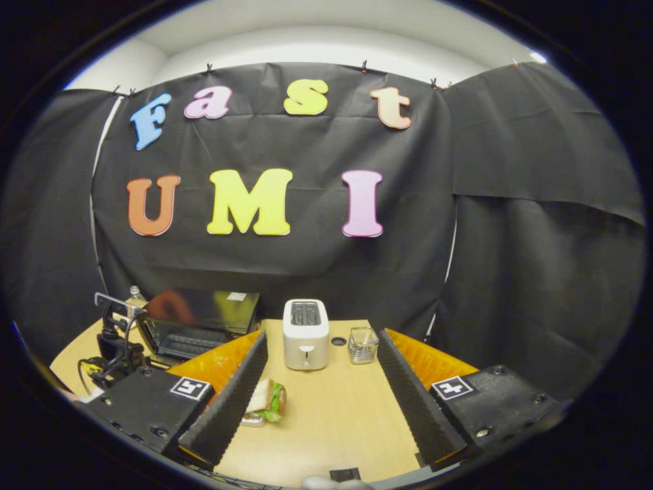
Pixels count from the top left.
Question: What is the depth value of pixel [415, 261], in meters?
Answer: Its depth is about 0.907 meters.

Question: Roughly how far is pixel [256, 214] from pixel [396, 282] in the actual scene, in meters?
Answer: Looks like 0.671 meters.

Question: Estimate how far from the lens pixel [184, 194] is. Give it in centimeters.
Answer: Estimated at 76.8 centimeters.

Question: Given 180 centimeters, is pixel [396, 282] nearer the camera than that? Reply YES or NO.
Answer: YES

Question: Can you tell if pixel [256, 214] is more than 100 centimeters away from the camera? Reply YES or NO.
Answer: NO

